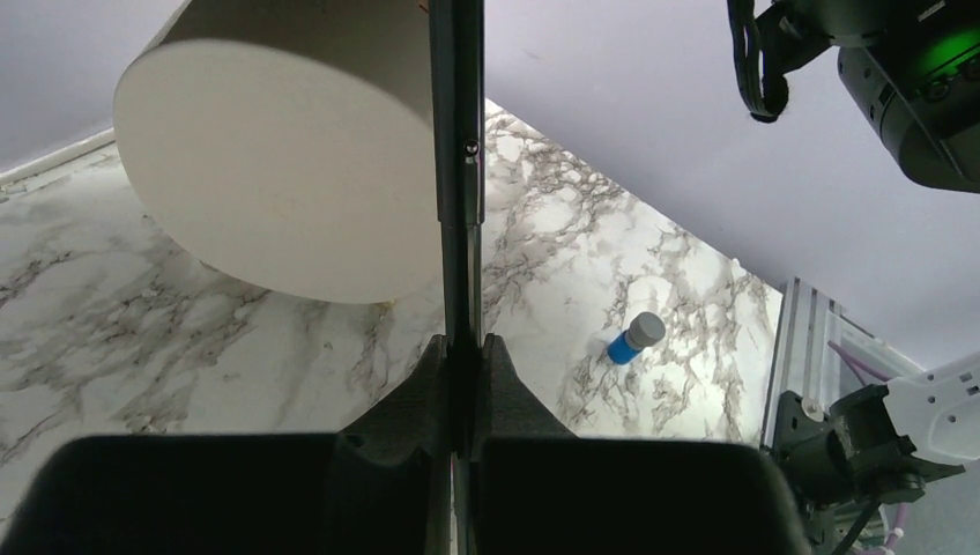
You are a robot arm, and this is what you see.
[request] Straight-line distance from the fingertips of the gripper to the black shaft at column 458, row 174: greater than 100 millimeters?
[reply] no
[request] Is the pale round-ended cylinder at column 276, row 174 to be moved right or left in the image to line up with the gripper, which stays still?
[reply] right
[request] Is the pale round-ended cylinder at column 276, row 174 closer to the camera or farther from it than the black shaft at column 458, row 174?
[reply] farther
